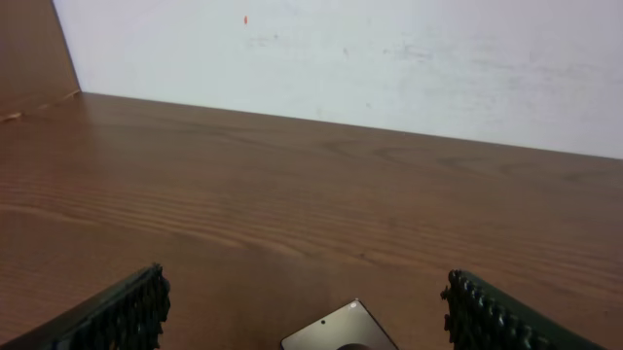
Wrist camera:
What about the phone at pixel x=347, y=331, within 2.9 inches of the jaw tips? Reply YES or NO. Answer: NO
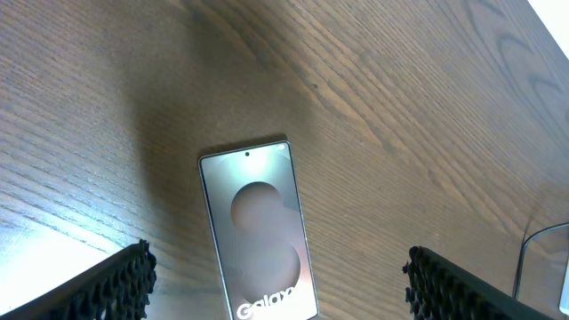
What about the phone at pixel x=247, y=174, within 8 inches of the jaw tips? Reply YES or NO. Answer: YES
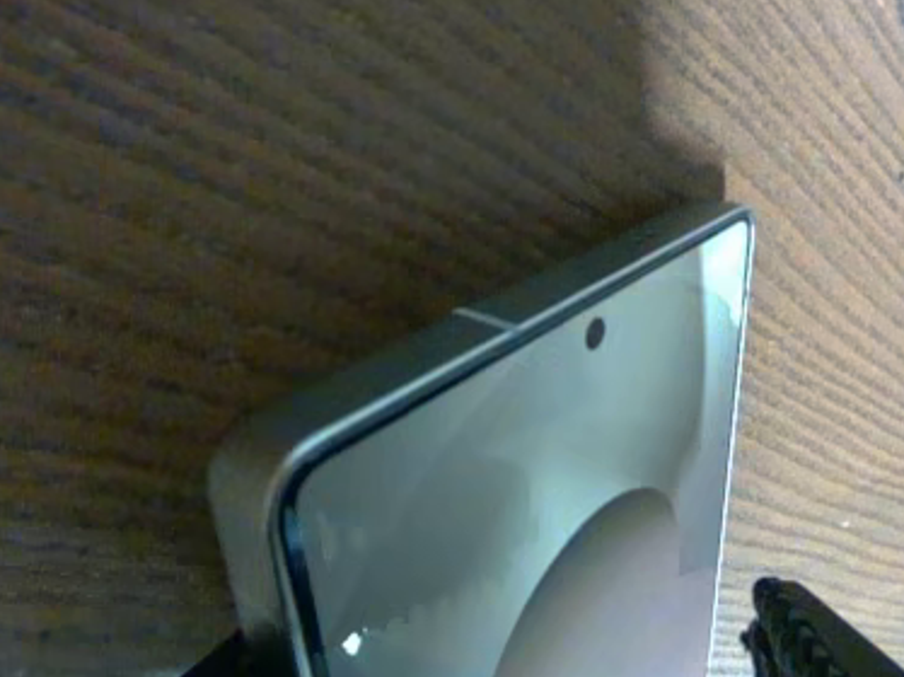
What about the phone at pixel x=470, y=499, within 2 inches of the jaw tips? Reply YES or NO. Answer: YES
